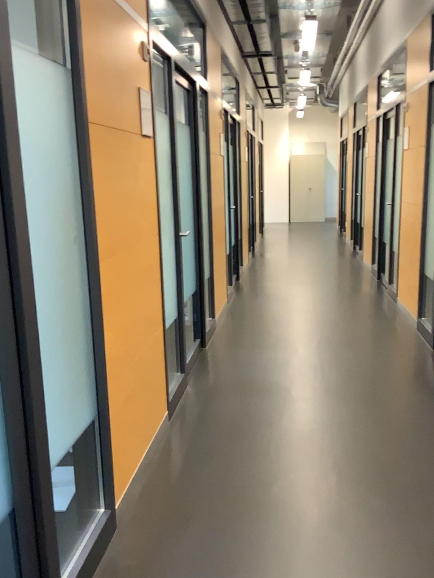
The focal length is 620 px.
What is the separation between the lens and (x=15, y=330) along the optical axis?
1.65 metres

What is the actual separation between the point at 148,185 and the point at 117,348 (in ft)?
2.81

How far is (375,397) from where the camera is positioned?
380 cm

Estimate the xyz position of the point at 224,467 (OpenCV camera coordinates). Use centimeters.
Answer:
(4, 86, 296)

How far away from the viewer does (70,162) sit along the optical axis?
2.15m

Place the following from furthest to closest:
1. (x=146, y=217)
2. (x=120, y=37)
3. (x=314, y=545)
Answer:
(x=146, y=217)
(x=120, y=37)
(x=314, y=545)

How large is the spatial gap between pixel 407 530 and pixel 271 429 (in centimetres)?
113

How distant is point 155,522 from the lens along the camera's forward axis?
2508 millimetres

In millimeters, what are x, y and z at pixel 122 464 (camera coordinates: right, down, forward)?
(-393, 733, 2566)

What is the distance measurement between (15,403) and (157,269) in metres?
1.65

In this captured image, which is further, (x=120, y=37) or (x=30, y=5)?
(x=120, y=37)

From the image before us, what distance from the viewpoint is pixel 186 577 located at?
214 centimetres

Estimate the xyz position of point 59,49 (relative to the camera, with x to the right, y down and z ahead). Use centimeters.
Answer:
(-53, -80, 210)

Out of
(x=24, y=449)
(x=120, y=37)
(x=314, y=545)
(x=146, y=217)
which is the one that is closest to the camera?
(x=24, y=449)

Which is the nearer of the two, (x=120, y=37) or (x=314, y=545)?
(x=314, y=545)

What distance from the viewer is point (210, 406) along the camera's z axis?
3802 mm

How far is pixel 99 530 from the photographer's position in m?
2.30

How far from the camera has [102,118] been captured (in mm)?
2362

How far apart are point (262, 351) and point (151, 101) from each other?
7.62 feet

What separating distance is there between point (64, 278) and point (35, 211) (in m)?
0.35

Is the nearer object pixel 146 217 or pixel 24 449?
pixel 24 449

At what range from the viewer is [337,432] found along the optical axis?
130 inches

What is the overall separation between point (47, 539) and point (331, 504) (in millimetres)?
1271
